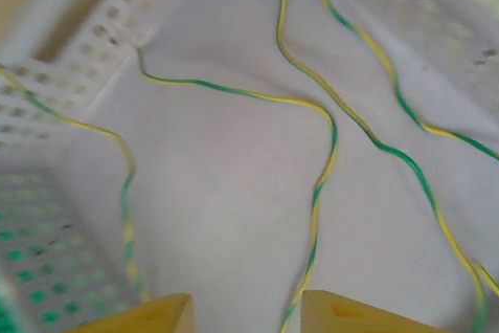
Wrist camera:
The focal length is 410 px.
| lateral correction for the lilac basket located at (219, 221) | Left. |
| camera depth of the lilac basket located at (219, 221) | 26.7cm. |
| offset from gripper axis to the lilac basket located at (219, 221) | Left: 1.5cm / down: 8.1cm. |
